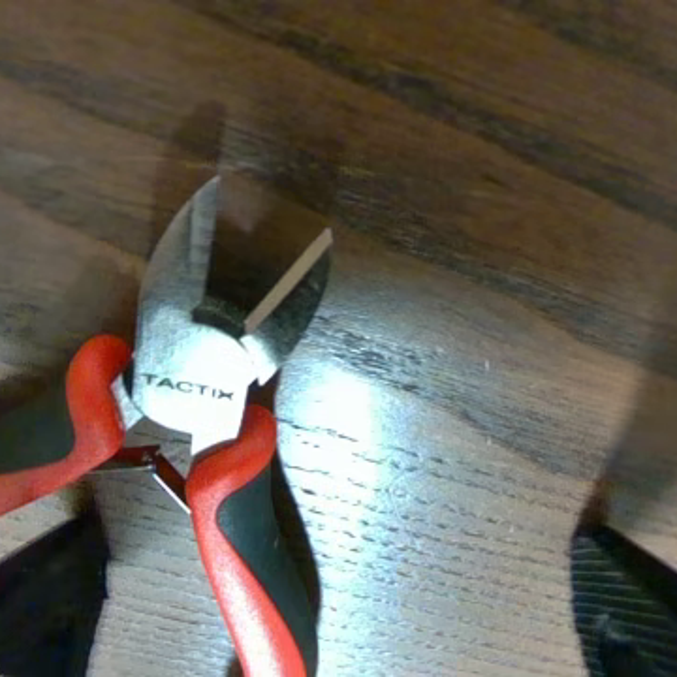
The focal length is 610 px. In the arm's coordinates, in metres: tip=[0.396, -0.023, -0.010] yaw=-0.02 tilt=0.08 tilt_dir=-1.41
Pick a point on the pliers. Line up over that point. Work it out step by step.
Pliers: pixel (213, 346)
Spot straight below the gripper: (334, 547)
Offset right in the image ≈ -0.013 m
Offset up in the image ≈ 0.044 m
Image right, in the arm's axes = (cos(yaw), sin(yaw)) = (cos(-0.02), sin(-0.02)) = (1.000, -0.020)
Image up, in the arm's axes = (-sin(yaw), cos(yaw)) = (0.020, 1.000)
Move = offset right × image right + offset up × image up = -0.013 × (1.000, -0.020) + 0.044 × (0.020, 1.000) = (-0.012, 0.044) m
Goal = tip + move = (0.396, -0.023) + (-0.012, 0.044) = (0.384, 0.021) m
Distance to move = √((-0.012)² + 0.044²) = 0.046 m
Already lined up (within 0.02 m)? 0.046 ≥ 0.02, so no
